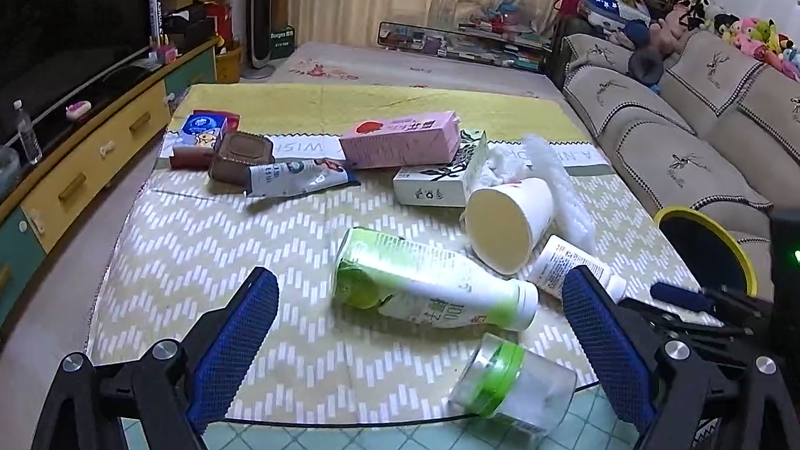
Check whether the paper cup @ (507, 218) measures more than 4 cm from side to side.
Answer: Yes.
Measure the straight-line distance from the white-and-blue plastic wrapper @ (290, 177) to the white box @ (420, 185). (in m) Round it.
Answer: 0.13 m.
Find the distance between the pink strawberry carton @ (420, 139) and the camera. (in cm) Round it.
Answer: 36 cm.
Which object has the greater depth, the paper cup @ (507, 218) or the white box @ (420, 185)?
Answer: The white box.
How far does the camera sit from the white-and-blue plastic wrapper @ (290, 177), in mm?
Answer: 349 mm.
